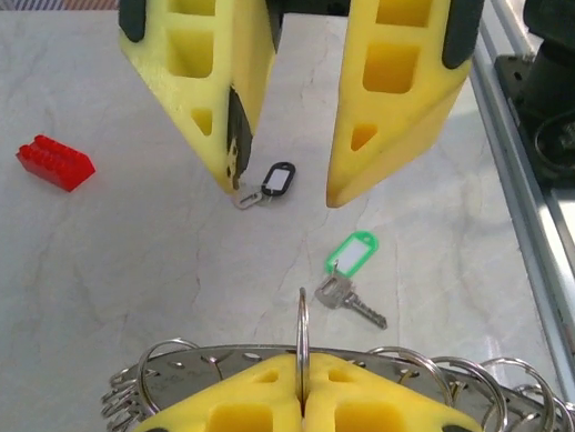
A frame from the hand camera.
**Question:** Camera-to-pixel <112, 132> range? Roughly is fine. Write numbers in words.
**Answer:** four hundred forty-two millimetres

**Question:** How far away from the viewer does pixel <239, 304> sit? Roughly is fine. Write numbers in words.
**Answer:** three hundred four millimetres

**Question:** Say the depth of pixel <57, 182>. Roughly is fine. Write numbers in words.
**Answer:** three hundred eighty-nine millimetres

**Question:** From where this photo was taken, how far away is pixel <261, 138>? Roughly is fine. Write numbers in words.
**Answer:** four hundred twenty-two millimetres

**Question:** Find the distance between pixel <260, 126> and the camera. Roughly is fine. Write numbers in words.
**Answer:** four hundred thirty-four millimetres

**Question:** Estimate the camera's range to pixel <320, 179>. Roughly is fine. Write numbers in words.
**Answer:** three hundred seventy-nine millimetres

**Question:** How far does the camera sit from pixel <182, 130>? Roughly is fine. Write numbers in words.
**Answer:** ninety-seven millimetres

